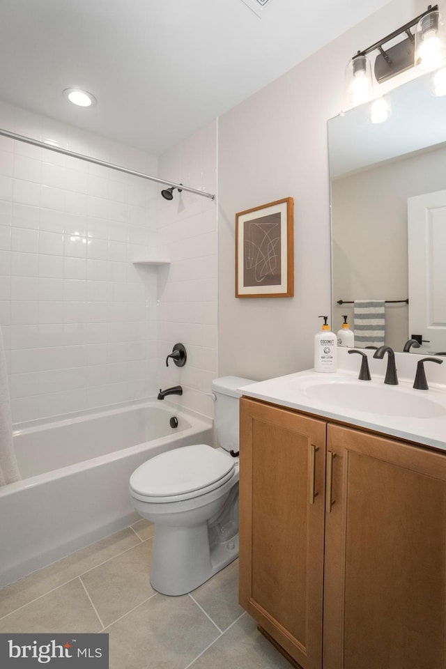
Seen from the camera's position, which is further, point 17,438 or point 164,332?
point 164,332

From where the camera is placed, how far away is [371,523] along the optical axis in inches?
30.3

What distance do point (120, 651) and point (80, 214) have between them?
2.28m

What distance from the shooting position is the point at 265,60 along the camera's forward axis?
1.55m

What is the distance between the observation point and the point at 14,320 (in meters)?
1.97

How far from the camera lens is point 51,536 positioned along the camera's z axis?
149cm

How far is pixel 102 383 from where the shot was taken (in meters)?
2.32

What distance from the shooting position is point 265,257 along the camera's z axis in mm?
1710

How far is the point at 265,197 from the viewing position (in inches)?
68.4

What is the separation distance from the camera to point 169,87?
1735mm

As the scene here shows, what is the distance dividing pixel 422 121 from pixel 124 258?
6.34ft

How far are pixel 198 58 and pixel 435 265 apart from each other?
1.45 m

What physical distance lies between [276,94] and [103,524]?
2416 mm

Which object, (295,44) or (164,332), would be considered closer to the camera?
(295,44)

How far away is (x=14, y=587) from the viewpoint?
4.46ft

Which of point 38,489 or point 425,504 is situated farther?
point 38,489

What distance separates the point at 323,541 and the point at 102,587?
1.06 metres

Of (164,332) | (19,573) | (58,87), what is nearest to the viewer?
(19,573)

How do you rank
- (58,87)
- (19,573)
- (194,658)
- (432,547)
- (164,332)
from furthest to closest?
1. (164,332)
2. (58,87)
3. (19,573)
4. (194,658)
5. (432,547)

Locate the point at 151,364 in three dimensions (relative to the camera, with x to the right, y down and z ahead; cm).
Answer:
(-58, 25, 259)

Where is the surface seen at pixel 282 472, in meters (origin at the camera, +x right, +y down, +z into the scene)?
(0.18, 0.41, 0.96)

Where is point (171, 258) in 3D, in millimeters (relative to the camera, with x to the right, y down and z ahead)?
(-388, -573, 2418)

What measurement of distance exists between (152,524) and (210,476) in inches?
28.6
